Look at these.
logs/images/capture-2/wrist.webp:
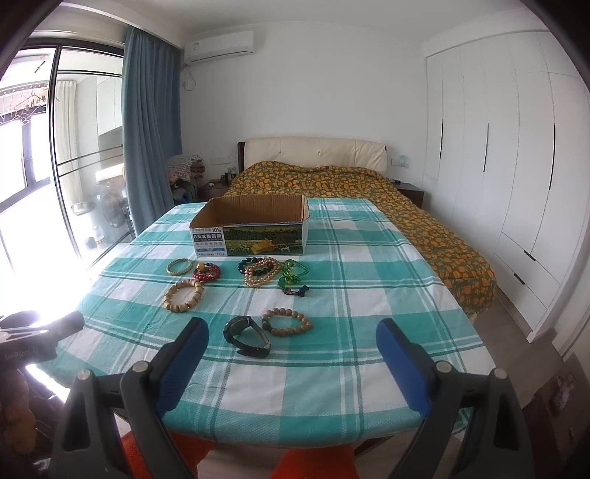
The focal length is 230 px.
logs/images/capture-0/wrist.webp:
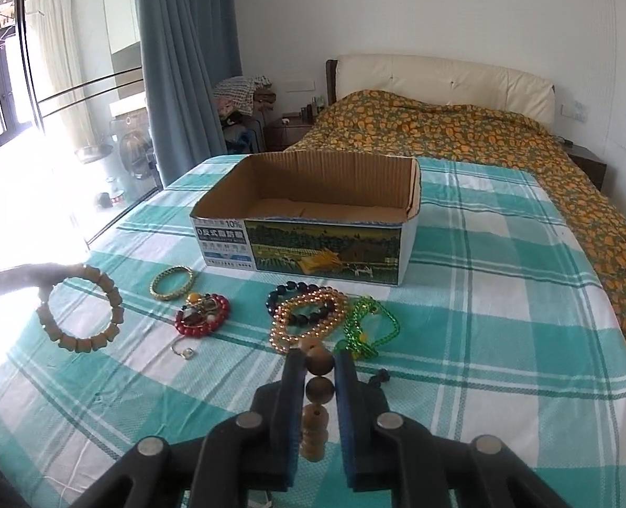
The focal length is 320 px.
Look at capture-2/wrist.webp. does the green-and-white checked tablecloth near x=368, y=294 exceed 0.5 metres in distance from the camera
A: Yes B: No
B
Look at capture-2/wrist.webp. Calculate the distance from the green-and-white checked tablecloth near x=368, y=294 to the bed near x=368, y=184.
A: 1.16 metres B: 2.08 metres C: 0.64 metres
B
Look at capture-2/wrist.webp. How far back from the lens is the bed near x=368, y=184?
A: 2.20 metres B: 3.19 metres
A
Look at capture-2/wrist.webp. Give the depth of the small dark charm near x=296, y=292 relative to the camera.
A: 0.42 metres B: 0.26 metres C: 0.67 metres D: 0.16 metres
A
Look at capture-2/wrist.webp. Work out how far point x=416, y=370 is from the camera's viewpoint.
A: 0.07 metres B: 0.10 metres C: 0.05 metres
A
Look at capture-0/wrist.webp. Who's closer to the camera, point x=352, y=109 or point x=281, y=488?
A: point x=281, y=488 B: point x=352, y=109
A
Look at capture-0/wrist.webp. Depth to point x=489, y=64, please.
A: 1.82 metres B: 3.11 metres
A
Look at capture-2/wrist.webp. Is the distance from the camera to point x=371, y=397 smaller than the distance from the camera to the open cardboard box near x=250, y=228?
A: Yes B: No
A
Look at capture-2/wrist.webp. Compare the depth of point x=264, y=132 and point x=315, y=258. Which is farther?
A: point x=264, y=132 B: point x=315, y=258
A
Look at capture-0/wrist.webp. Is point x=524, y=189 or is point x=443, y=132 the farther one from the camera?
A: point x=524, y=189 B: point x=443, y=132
B
